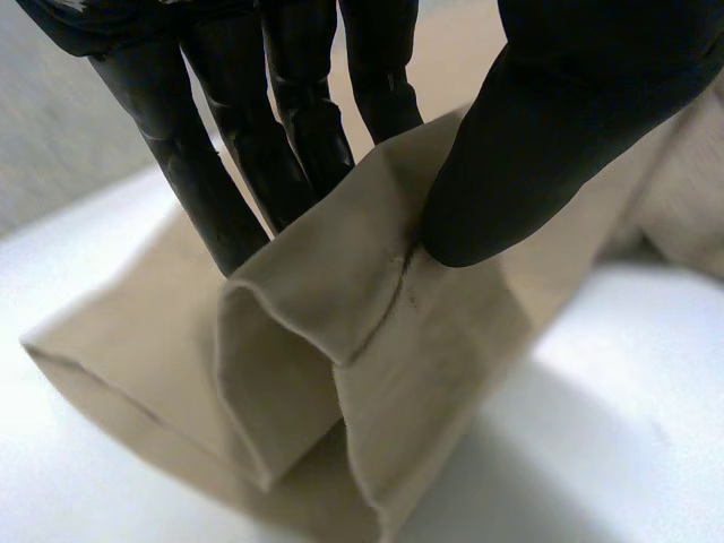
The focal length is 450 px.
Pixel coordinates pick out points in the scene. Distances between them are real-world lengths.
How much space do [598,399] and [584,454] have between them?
0.04 metres

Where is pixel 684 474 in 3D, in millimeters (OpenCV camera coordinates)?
(167, 103, 228)

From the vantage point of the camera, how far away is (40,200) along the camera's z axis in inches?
20.59

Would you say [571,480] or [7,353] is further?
[7,353]

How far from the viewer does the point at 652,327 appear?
297 mm

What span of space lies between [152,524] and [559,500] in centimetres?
23.2

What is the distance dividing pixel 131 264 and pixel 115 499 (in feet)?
0.75

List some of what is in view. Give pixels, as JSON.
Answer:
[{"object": "shorts", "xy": [341, 375]}]

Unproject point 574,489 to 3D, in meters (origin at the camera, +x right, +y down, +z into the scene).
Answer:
(0.112, 0.114, 0.234)

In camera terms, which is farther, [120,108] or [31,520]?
[120,108]

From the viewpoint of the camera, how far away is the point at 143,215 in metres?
0.49

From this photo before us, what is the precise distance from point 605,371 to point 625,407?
2.6 centimetres

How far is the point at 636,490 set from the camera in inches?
9.01

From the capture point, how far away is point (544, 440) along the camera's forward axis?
0.26 meters

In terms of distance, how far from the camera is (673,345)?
284 mm

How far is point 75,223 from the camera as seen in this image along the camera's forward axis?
50.7cm

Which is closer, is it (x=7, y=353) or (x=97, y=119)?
(x=7, y=353)

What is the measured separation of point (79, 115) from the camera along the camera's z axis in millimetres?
511
